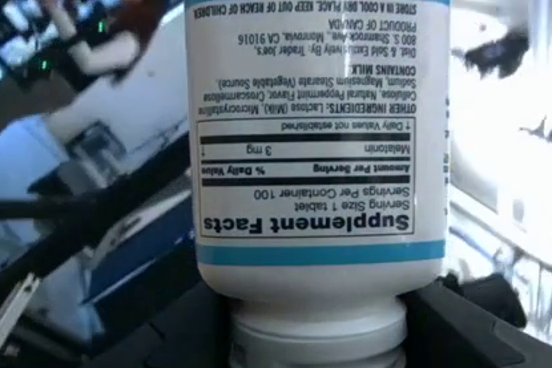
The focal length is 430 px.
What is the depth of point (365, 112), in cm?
7.4
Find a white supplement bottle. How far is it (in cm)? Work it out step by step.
Position in the image: (319, 43)
Edge pixels: (194, 192), (446, 192)
Size in the image = 446 - 194 = 252 px
True size ≈ 4.6 cm
Depth = focal length × true size / size in the image = 430 × 4.6 / 252 = 7.8 cm
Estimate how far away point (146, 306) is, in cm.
269.6
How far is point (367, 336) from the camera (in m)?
0.078
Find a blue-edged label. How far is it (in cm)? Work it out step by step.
Position in the image: (426, 250)
Edge pixels: (197, 256), (444, 252)
Size in the image = √((444 - 197)² + (256 - 252)²) = 247 px
True size ≈ 4.6 cm
Depth = focal length × true size / size in the image = 430 × 4.6 / 247 = 8.0 cm
